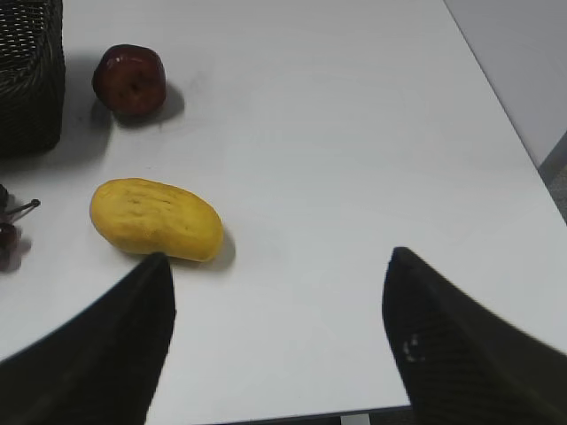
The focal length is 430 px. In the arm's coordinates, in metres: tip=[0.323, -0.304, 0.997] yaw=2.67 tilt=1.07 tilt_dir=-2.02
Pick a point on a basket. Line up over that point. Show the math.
Basket: pixel (32, 62)
Going straight down, the gripper lands: below the image
Error right in the image ≈ -0.217 m
Error up in the image ≈ 0.276 m
Image right, in the arm's axes = (cos(yaw), sin(yaw)) = (cos(2.67), sin(2.67)) = (-0.891, 0.454)
Image up, in the arm's axes = (-sin(yaw), cos(yaw)) = (-0.454, -0.891)
Move = error right * image right + error up * image up = -0.217 * (-0.891, 0.454) + 0.276 * (-0.454, -0.891) = (0.068, -0.344) m
Target = tip + move = (0.323, -0.304) + (0.068, -0.344) = (0.391, -0.648) m
Length of the move = sqrt(0.068^2 + (-0.344)^2) = 0.351 m
Lined up to begin with (within 0.02 m)? 0.351 >= 0.02, so no
